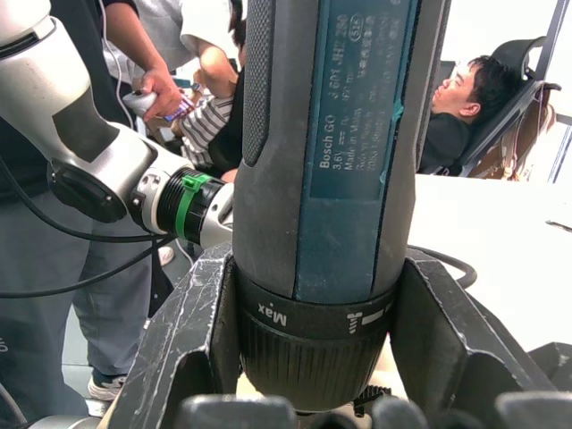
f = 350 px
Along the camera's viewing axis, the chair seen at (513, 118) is 115.5 centimeters out.
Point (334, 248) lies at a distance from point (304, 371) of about 3.1 centimeters.
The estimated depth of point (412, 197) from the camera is 6.7 centimeters.
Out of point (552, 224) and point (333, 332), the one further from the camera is point (552, 224).
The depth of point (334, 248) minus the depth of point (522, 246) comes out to -33.9 centimeters.
